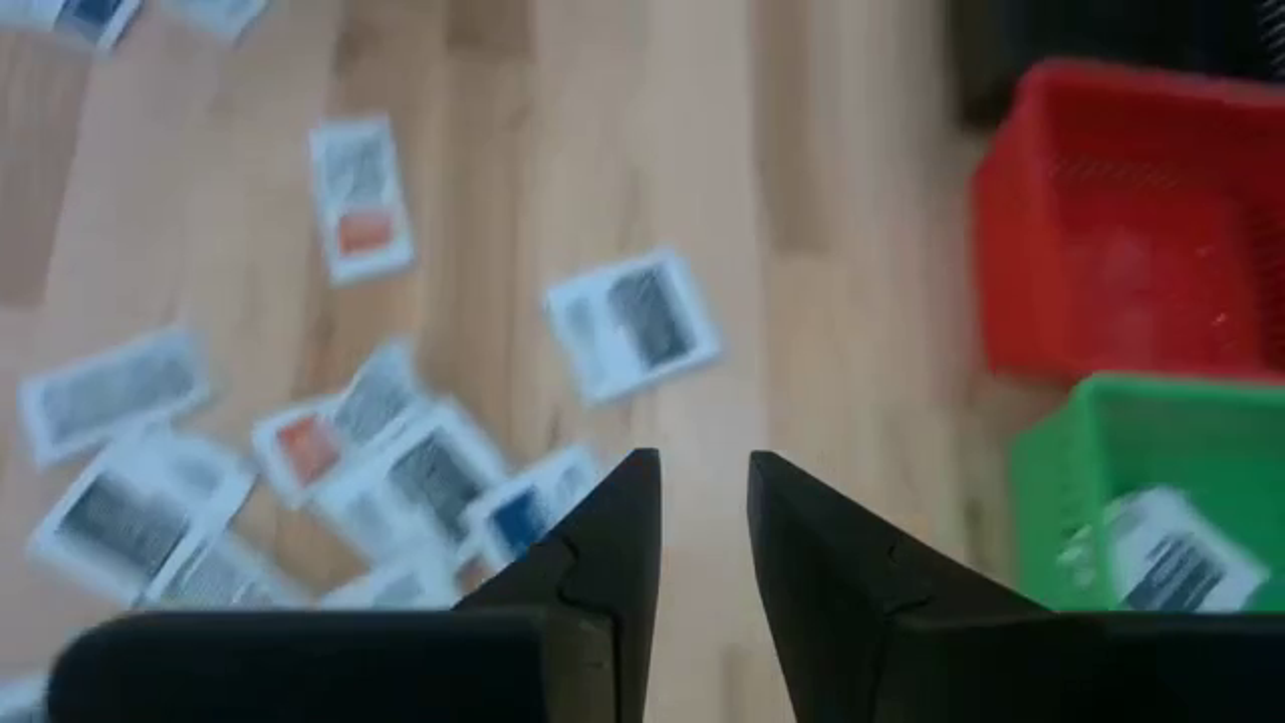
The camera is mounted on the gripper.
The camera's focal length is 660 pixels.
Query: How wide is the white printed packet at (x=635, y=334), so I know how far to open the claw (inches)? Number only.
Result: 2.2
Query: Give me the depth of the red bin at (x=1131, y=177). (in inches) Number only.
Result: 11.1
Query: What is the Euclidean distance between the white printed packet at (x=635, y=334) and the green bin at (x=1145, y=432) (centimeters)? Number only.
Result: 19.7
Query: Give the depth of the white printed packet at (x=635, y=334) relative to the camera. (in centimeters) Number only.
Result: 25.1
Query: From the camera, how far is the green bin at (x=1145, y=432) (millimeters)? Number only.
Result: 245
